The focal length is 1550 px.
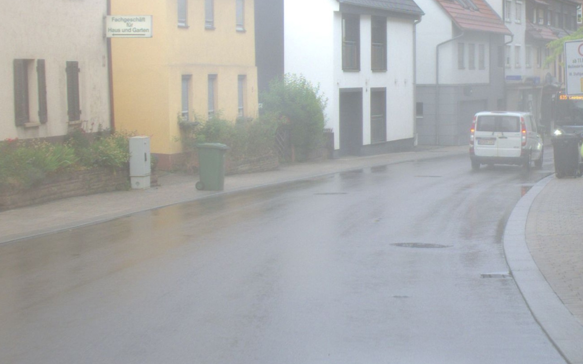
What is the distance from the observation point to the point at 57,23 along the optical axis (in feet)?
103

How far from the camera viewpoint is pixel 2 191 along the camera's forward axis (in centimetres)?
2679

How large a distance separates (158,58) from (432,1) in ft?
115

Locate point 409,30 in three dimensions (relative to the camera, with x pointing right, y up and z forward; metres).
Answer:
(4.91, 6.25, 64.04)

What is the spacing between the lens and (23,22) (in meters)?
29.5

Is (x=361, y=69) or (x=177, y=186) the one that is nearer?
(x=177, y=186)

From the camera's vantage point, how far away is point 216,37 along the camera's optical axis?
144 ft

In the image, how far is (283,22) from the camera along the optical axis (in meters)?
56.8

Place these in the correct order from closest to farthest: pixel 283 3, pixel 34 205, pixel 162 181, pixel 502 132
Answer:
1. pixel 34 205
2. pixel 162 181
3. pixel 502 132
4. pixel 283 3

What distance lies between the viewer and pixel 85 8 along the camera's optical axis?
3307 cm

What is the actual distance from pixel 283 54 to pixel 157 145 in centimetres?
2342

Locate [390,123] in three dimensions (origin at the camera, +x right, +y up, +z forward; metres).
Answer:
(3.96, 2.33, 62.00)

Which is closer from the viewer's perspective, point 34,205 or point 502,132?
point 34,205

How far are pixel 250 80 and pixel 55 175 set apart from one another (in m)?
18.7

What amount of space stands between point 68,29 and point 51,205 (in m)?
5.51

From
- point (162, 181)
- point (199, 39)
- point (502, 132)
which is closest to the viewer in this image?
point (162, 181)

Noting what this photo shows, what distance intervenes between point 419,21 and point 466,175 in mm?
20887

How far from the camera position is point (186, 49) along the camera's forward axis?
4175cm

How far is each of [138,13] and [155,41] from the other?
34.9 inches

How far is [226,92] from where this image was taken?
4472 centimetres

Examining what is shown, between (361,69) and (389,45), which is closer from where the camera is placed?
(361,69)

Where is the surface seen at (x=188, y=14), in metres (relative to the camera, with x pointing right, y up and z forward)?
(-2.78, 4.49, 41.72)

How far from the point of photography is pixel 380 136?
60389mm
